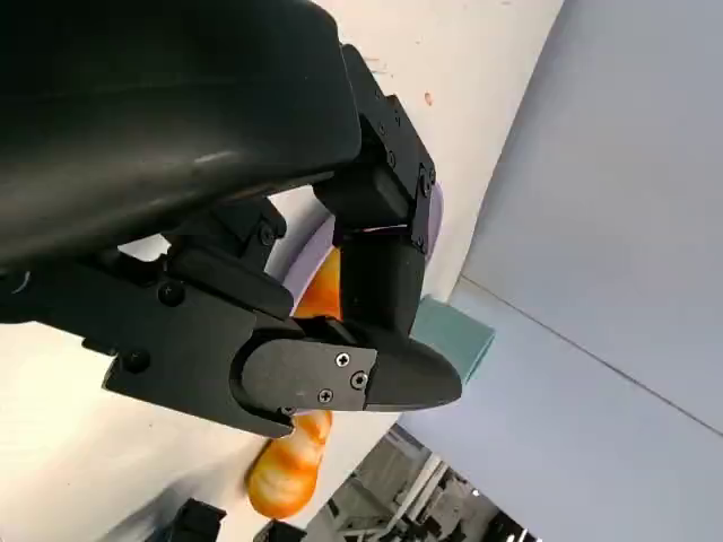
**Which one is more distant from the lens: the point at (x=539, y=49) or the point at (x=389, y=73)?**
The point at (x=539, y=49)

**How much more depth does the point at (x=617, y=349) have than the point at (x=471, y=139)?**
Around 0.103 m

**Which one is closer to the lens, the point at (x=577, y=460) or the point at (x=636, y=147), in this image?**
The point at (x=636, y=147)

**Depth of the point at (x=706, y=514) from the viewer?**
Around 0.515 m

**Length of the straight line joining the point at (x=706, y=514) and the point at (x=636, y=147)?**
Around 0.436 m

